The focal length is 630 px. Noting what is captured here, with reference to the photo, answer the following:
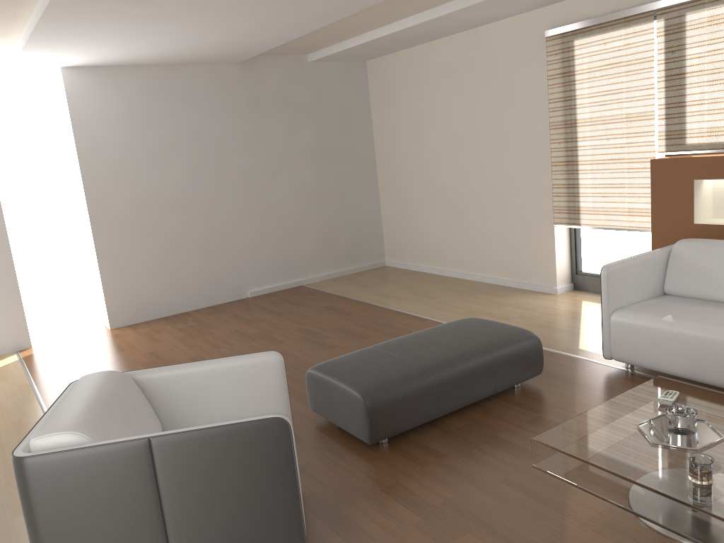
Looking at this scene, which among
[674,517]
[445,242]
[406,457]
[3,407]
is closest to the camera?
[674,517]

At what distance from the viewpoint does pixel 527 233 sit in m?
5.96

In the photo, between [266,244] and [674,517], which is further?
[266,244]

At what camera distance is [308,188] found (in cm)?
729

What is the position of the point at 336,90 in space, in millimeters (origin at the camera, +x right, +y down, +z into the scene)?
(-294, -2119, 7355)

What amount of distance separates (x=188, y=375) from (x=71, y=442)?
0.71 meters

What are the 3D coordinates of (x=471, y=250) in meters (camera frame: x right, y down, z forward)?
(1.16, -0.22, 6.64)

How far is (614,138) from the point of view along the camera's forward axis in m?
4.98

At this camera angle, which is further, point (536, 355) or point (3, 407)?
point (3, 407)

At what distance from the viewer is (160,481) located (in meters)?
2.09

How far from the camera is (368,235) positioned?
7.82 meters

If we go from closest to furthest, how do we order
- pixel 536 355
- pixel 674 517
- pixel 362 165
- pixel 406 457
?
pixel 674 517 < pixel 406 457 < pixel 536 355 < pixel 362 165

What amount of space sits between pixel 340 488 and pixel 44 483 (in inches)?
50.9

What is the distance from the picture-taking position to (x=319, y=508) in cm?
273

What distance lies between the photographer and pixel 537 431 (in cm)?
321

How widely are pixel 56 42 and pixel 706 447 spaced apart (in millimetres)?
4867

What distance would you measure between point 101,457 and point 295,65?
5.78 m

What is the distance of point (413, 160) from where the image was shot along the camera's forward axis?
23.5 feet

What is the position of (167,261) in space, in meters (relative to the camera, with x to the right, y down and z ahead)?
(-2.00, -0.11, 6.47)

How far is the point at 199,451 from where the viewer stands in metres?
2.09

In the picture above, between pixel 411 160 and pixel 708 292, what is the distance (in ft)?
12.9

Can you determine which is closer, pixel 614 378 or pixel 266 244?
pixel 614 378

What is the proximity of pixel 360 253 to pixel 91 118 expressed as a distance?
3.37m
